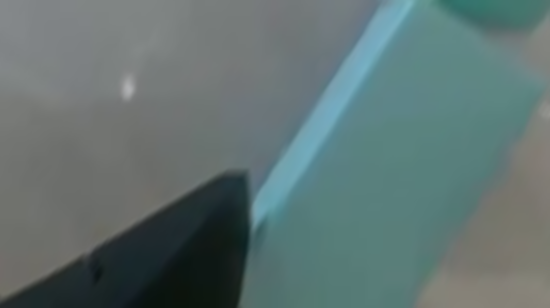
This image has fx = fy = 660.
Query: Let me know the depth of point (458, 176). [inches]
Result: 4.9 in
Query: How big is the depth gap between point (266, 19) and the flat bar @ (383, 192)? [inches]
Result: 1.0 in
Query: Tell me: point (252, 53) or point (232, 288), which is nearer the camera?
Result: point (232, 288)
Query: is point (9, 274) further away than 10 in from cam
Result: no
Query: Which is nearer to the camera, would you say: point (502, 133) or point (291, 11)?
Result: point (502, 133)
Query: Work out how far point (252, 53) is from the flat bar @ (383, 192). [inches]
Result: 1.9 in
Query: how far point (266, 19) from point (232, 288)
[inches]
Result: 2.8 in
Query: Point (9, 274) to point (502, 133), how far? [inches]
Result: 4.4 in
